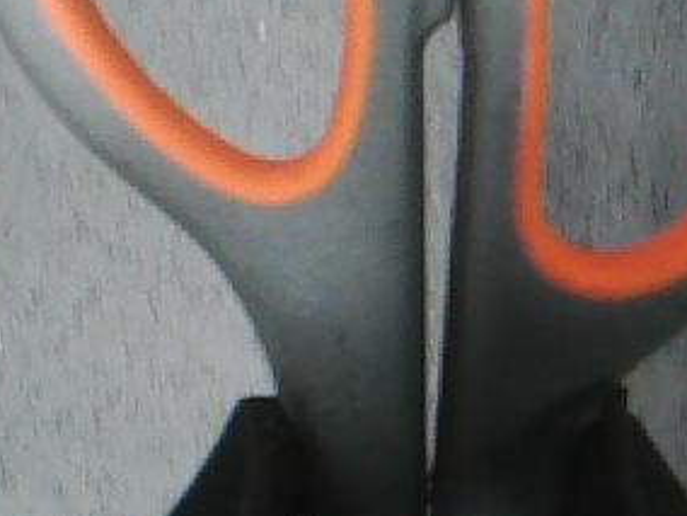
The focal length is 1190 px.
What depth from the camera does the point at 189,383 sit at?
1.184 ft

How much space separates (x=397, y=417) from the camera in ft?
0.356

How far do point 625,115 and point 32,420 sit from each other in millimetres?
205

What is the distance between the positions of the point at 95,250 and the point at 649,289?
0.300m

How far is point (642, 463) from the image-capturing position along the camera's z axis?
0.101 meters

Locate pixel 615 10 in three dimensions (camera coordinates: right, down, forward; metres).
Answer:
(0.074, -0.067, 0.314)

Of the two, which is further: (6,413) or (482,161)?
(6,413)

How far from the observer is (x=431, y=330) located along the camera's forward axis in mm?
189

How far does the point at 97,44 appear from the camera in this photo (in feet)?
0.316

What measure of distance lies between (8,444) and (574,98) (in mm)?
206

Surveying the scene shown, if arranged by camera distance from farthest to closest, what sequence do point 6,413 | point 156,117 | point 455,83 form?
point 6,413 → point 455,83 → point 156,117

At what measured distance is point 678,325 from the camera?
0.102 meters

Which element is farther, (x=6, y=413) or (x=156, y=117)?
(x=6, y=413)

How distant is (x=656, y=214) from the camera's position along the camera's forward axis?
11.99 inches

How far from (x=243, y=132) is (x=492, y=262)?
10.48 inches

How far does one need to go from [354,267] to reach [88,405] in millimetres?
286

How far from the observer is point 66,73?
95 millimetres

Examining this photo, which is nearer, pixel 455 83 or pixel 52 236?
pixel 455 83

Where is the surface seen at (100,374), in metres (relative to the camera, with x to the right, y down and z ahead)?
(-0.073, 0.035, 0.375)

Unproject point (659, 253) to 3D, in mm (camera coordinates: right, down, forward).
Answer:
(27, 0, 101)

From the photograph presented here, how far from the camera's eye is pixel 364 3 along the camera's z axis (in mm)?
99

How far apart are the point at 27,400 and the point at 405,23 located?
311 millimetres

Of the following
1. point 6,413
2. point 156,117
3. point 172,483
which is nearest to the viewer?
point 156,117
